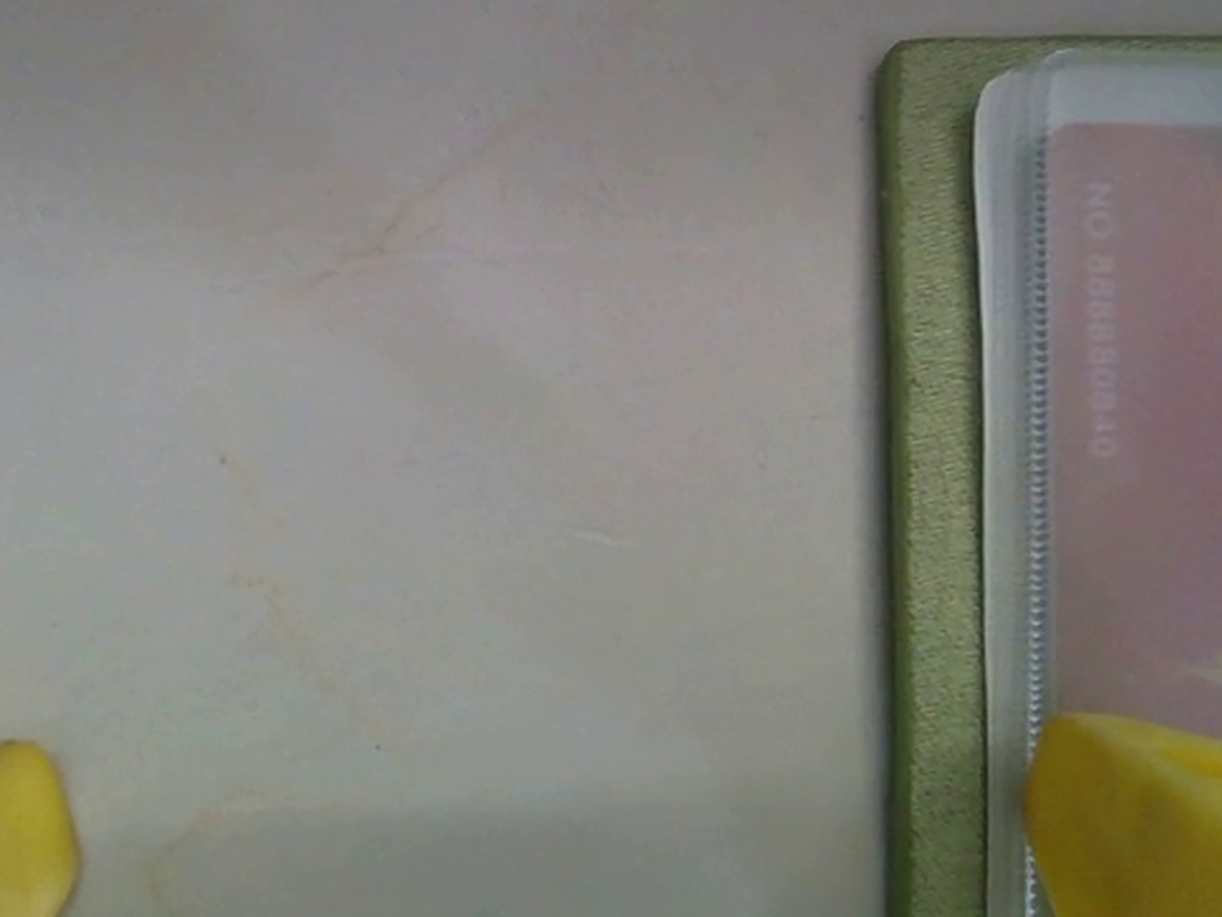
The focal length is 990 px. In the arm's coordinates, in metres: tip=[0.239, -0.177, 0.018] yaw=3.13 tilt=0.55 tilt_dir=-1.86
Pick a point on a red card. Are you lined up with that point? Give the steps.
Red card: at (1193, 379)
Going straight down, the gripper lands at: (521, 756)
Gap right in the picture ≈ 0.072 m
Gap up in the picture ≈ 0.037 m
Picture right, in the arm's axes = (cos(yaw), sin(yaw)) = (cos(3.13), sin(3.13)) = (-1.000, 0.012)
Picture up, in the arm's axes = (-sin(yaw), cos(yaw)) = (-0.012, -1.000)
Move = gap right * picture right + gap up * picture up = 0.072 * (-1.000, 0.012) + 0.037 * (-0.012, -1.000) = (-0.072, -0.036) m
New position = tip + move = (0.239, -0.177) + (-0.072, -0.036) = (0.167, -0.213) m
Length of the move = sqrt((-0.072)^2 + (-0.036)^2) = 0.080 m
Lined up (within 0.02 m)? 0.080 >= 0.02, so no
